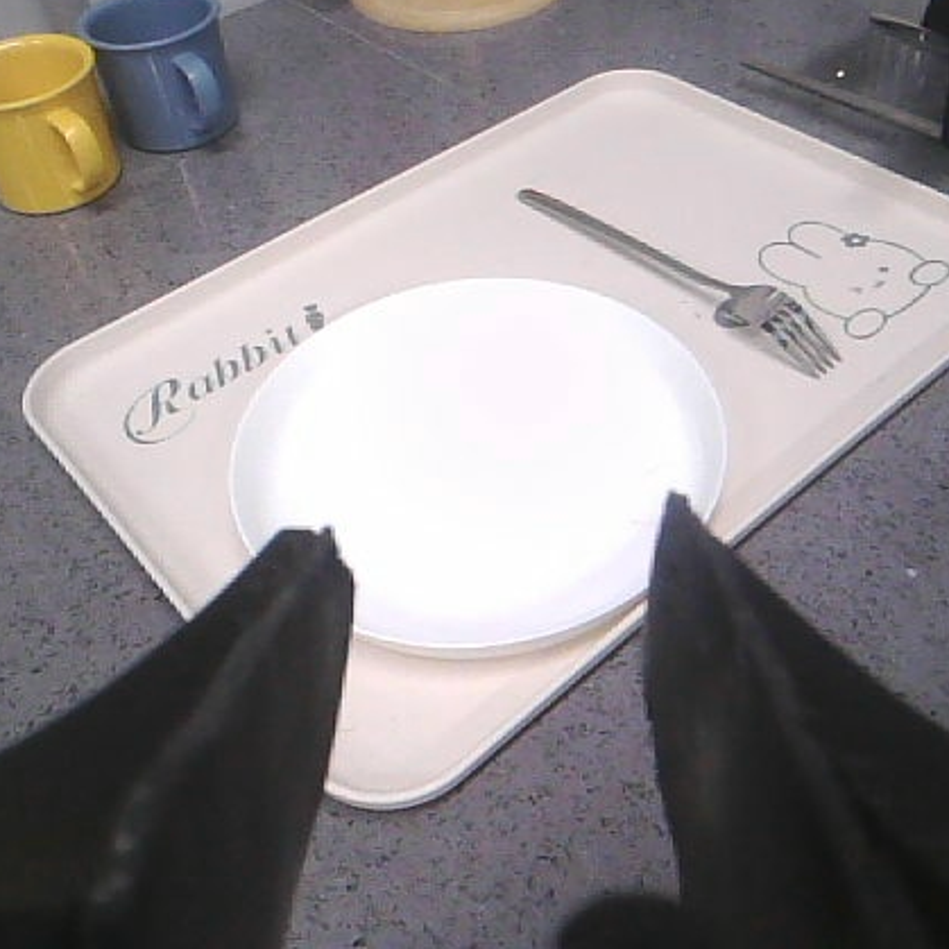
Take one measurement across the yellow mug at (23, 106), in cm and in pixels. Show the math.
True span ≈ 9.3 cm
Edge pixels: (7, 39), (50, 212)
Apparent span = √((50 - 7)² + (212 - 39)²) = 178 px
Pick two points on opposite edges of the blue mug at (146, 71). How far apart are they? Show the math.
True span ≈ 6.5 cm
Edge pixels: (102, 79), (225, 57)
Apparent span = √((225 - 102)² + (79 - 57)²) = 125 px
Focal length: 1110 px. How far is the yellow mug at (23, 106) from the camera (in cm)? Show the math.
Distance from the camera = focal length · true span / apparent span = 1110 · 9.3 / 178 = 58.0 cm
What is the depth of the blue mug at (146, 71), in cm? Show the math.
Distance from the camera = focal length · true span / apparent span = 1110 · 6.5 / 125 = 57.7 cm
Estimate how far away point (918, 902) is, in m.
0.07
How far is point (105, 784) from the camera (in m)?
0.07
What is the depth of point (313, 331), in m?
0.49
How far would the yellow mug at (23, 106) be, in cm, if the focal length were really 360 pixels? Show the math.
Distance from the camera = focal length · true span / apparent span = 360 · 9.3 / 178 = 18.8 cm
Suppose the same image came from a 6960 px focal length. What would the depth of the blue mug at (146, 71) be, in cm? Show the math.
Distance from the camera = focal length · true span / apparent span = 6960 · 6.5 / 125 = 361.9 cm
